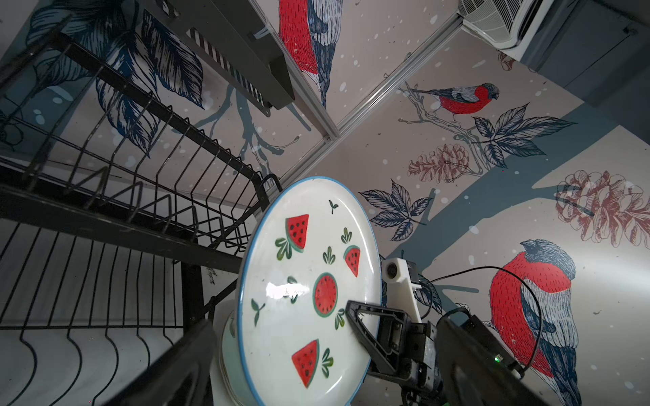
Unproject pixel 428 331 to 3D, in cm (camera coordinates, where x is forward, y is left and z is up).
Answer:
(26.2, -12.1, -14.3)

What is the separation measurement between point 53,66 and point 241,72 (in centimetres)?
27.1

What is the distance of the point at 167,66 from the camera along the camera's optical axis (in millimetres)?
422

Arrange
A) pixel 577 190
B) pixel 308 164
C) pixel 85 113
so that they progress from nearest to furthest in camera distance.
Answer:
pixel 85 113
pixel 577 190
pixel 308 164

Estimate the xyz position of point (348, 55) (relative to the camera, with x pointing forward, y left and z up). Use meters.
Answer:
(0.632, -0.069, 0.369)

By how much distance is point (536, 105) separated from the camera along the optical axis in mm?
616

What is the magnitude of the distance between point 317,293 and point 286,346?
5.1 centimetres

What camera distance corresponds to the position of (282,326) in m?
0.18

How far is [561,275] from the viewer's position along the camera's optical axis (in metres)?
0.55

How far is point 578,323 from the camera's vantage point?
20.65 inches

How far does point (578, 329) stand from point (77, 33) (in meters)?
1.08

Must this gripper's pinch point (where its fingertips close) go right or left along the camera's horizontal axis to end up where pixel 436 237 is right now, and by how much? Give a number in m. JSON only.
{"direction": "right", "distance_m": 0.326}

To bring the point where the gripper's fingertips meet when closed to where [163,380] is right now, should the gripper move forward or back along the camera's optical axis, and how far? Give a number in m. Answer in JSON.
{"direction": "back", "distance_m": 0.029}

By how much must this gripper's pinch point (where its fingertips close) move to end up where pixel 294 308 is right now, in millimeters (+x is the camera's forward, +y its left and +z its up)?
(102, 24, -38)

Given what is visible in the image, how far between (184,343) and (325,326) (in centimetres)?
17.0

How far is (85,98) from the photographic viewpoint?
0.39 meters

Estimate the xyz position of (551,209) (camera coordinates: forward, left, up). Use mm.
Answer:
(569, -569, -27)

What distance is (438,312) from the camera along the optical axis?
2.065 ft

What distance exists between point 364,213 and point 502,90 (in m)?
0.67

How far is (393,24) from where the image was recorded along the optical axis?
0.64m

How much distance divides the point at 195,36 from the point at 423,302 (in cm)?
73.3

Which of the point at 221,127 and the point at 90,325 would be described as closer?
the point at 90,325

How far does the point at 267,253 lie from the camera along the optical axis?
175 millimetres

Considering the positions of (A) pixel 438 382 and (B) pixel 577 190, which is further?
(B) pixel 577 190

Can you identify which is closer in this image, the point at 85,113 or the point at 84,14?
the point at 84,14

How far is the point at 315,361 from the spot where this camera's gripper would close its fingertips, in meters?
0.14

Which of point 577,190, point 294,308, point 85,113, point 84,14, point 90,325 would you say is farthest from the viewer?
point 577,190
